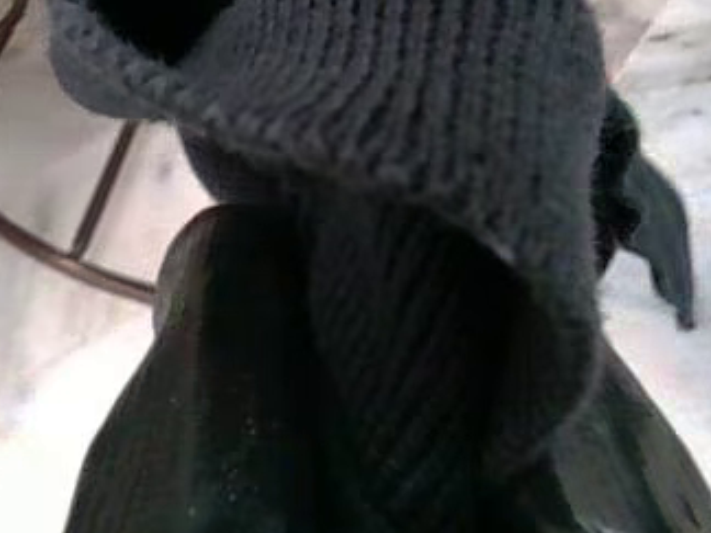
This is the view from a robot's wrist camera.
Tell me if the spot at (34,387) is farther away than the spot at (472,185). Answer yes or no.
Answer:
yes
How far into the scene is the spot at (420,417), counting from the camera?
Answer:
6.0 centimeters
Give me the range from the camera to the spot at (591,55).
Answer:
6.6 centimeters
